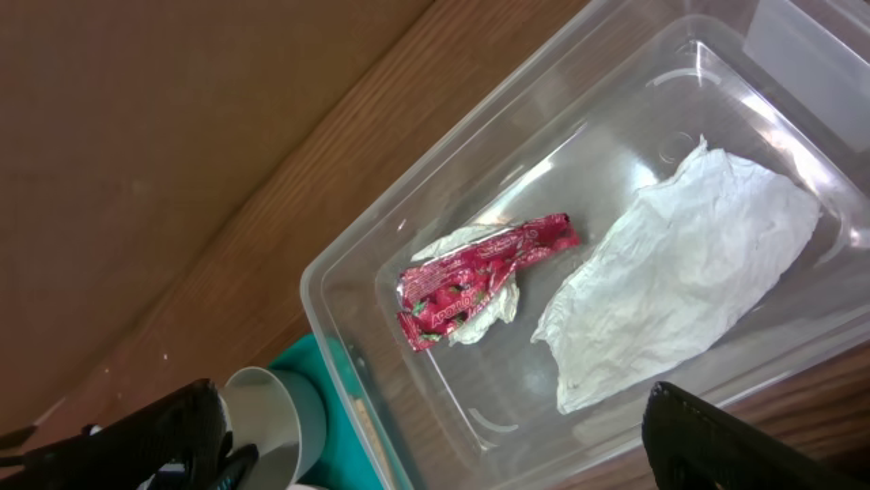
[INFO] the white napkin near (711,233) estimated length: 18 cm
